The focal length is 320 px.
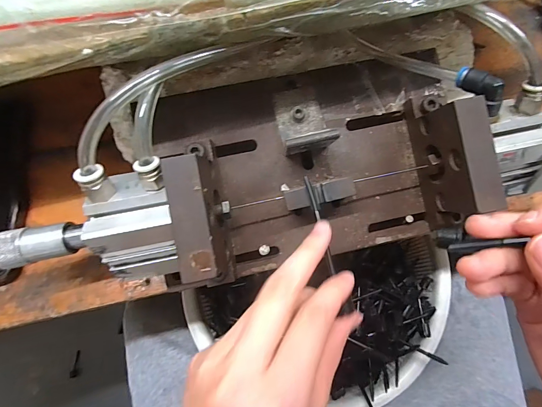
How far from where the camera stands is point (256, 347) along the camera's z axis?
14.4cm

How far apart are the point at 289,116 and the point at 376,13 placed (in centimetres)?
9.3

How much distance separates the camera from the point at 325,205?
0.25 metres

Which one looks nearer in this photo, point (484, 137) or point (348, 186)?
point (484, 137)

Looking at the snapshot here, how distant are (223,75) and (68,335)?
990 millimetres

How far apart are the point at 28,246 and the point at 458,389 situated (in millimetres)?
429

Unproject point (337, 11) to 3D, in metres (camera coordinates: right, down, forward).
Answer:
(0.039, -0.112, 0.175)

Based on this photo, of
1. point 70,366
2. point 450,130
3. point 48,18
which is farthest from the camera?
point 70,366

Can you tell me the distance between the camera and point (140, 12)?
169mm

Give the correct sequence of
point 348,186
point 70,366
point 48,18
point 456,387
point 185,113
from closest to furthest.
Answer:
point 48,18 → point 348,186 → point 185,113 → point 456,387 → point 70,366

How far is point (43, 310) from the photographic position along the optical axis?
281 millimetres

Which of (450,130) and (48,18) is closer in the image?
(48,18)

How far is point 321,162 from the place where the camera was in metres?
0.25

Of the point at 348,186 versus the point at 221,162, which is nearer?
the point at 348,186

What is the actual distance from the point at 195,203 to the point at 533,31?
0.40m

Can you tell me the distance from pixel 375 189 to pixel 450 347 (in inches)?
10.95

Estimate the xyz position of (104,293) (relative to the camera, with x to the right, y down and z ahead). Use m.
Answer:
(-0.131, 0.070, 0.280)

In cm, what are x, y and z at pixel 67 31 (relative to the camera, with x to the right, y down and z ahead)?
(-10.3, -9.0, 17.2)

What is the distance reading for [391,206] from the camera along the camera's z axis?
250 mm

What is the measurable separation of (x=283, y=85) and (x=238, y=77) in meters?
0.04

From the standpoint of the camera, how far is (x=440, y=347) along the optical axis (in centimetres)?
40.0

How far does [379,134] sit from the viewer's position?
0.25m

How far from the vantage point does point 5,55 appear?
0.18 meters
